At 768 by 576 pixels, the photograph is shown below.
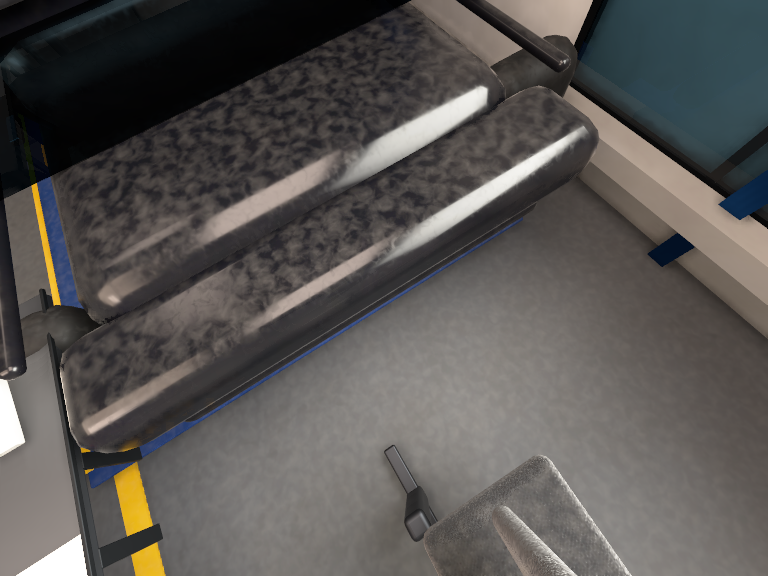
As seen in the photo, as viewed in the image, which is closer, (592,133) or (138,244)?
(138,244)

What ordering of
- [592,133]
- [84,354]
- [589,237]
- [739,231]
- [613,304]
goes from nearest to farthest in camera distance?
[84,354] → [592,133] → [739,231] → [613,304] → [589,237]

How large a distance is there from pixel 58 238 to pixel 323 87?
90.14 inches

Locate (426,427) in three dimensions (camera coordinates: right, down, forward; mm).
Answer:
(208, 681, 1543)

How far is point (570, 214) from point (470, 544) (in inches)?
69.86

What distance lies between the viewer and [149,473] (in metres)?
1.581

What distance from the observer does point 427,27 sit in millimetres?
1222

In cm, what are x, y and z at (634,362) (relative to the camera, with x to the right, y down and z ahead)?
(124.1, 36.9, 156.5)

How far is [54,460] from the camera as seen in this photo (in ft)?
3.017

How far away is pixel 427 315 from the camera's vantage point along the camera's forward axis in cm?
175.3

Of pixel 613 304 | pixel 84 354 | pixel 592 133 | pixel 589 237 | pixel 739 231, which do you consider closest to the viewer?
pixel 84 354

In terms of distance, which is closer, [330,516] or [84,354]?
[84,354]

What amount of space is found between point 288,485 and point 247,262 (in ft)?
3.792

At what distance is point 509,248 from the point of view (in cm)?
185.9

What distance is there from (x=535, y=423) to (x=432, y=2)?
2.930 m

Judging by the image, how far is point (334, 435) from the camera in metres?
1.568

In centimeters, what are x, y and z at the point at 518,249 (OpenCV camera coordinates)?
(78.8, -22.6, 185.1)

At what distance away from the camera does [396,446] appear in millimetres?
1524

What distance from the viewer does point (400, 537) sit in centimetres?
138.8

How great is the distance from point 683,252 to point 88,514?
2.564m

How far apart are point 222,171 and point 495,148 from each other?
893 millimetres

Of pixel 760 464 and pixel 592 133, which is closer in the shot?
pixel 592 133

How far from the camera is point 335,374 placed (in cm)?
167.9
